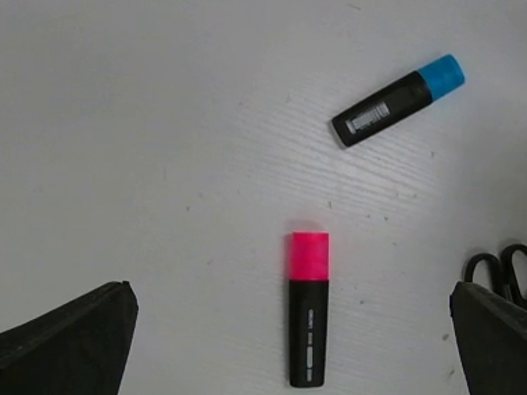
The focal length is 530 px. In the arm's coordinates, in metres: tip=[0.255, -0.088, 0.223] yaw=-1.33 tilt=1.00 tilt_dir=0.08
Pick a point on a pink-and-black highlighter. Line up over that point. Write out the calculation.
Pink-and-black highlighter: at (307, 249)
Going straight down, the gripper lands at: (227, 288)
Offset right in the image ≈ 0.052 m
Offset up in the image ≈ 0.026 m
Image right, in the arm's axes = (cos(yaw), sin(yaw)) = (cos(-1.33), sin(-1.33)) = (0.238, -0.971)
Image up, in the arm's axes = (-sin(yaw), cos(yaw)) = (0.971, 0.238)
Move = offset right * image right + offset up * image up = 0.052 * (0.238, -0.971) + 0.026 * (0.971, 0.238) = (0.038, -0.044) m
Target = tip + move = (0.255, -0.088) + (0.038, -0.044) = (0.293, -0.132) m
Distance to move = sqrt(0.038^2 + (-0.044)^2) = 0.058 m
Lined up before moving (within 0.02 m)? 0.058 >= 0.02, so no
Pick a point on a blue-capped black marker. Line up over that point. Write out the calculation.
Blue-capped black marker: at (428, 84)
Going straight down, the gripper lands at: (227, 288)
Offset right in the image ≈ 0.140 m
Offset up in the image ≈ 0.145 m
Image right, in the arm's axes = (cos(yaw), sin(yaw)) = (cos(-1.33), sin(-1.33)) = (0.238, -0.971)
Image up, in the arm's axes = (-sin(yaw), cos(yaw)) = (0.971, 0.238)
Move = offset right * image right + offset up * image up = 0.140 * (0.238, -0.971) + 0.145 * (0.971, 0.238) = (0.174, -0.101) m
Target = tip + move = (0.255, -0.088) + (0.174, -0.101) = (0.429, -0.189) m
Distance to move = sqrt(0.174^2 + (-0.101)^2) = 0.201 m
Lined up before moving (within 0.02 m)? 0.201 >= 0.02, so no
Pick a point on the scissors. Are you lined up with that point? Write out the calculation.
Scissors: at (504, 281)
Going straight down, the gripper lands at: (227, 288)
Offset right in the image ≈ 0.207 m
Offset up in the image ≈ 0.005 m
Image right, in the arm's axes = (cos(yaw), sin(yaw)) = (cos(-1.33), sin(-1.33)) = (0.238, -0.971)
Image up, in the arm's axes = (-sin(yaw), cos(yaw)) = (0.971, 0.238)
Move = offset right * image right + offset up * image up = 0.207 * (0.238, -0.971) + 0.005 * (0.971, 0.238) = (0.054, -0.200) m
Target = tip + move = (0.255, -0.088) + (0.054, -0.200) = (0.309, -0.288) m
Distance to move = sqrt(0.054^2 + (-0.200)^2) = 0.207 m
Lined up (within 0.02 m)? 0.207 >= 0.02, so no
